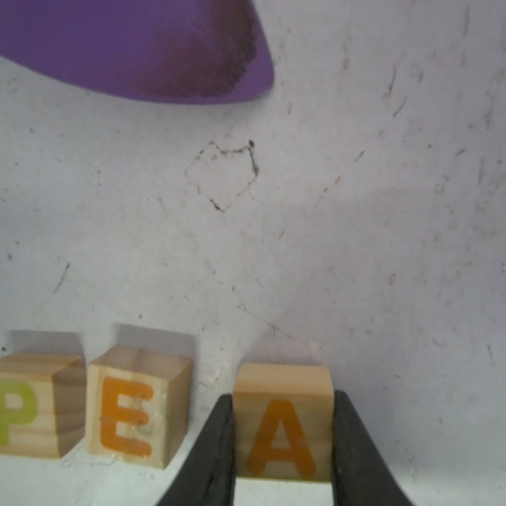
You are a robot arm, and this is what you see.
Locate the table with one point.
<450, 262>
